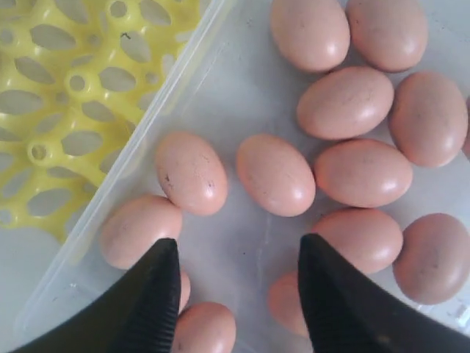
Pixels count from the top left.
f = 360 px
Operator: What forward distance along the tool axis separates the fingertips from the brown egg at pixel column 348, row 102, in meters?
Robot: 0.113
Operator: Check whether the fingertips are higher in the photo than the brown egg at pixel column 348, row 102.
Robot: no
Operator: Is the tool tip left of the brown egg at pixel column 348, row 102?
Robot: yes
